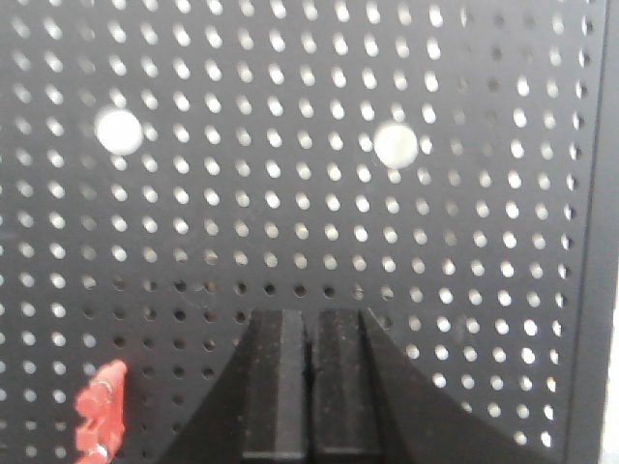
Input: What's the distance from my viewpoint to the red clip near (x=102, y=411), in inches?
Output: 9.2in
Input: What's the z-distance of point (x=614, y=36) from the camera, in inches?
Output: 9.9in
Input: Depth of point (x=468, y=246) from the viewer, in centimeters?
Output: 25.7cm
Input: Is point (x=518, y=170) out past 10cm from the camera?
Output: Yes
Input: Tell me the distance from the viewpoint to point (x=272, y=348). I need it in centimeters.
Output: 9.4cm
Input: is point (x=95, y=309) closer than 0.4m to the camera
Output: Yes
